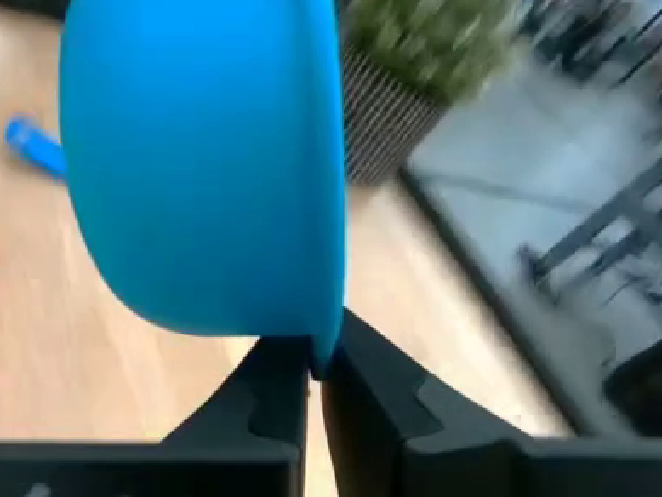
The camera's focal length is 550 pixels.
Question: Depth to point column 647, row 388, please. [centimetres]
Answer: 248.6 cm

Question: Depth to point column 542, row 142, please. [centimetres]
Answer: 440.6 cm

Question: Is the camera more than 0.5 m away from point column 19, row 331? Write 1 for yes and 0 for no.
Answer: 0

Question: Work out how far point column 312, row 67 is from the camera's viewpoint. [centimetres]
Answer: 7.1 cm

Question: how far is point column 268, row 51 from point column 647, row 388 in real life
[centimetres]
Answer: 280.8 cm

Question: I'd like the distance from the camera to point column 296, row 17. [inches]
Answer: 2.8 in

